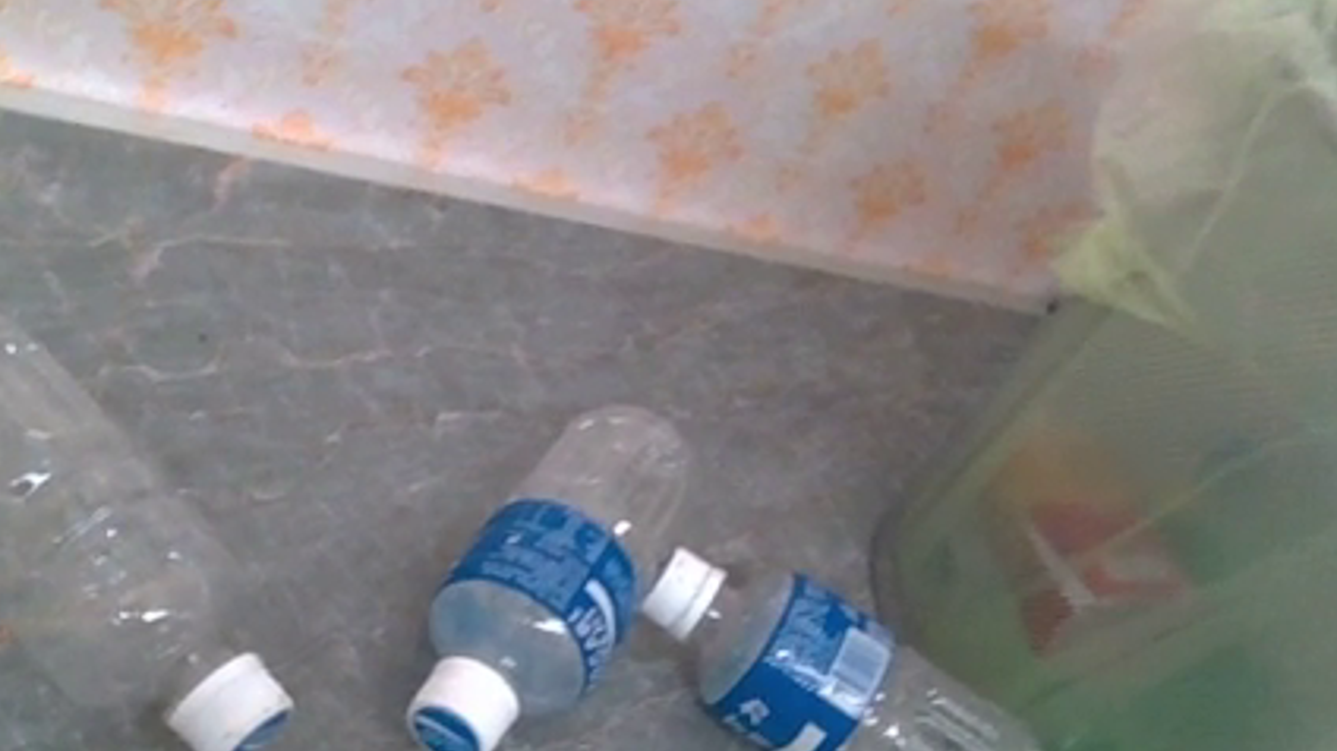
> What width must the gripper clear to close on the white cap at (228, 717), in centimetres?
It's about 3.0 centimetres across.
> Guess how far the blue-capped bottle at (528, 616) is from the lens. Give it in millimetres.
I'd say 407 millimetres.
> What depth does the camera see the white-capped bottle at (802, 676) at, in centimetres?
44.7 centimetres, roughly.
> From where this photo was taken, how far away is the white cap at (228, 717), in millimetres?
Approximately 356 millimetres.
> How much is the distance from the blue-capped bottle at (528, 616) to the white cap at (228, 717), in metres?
About 0.100 metres.
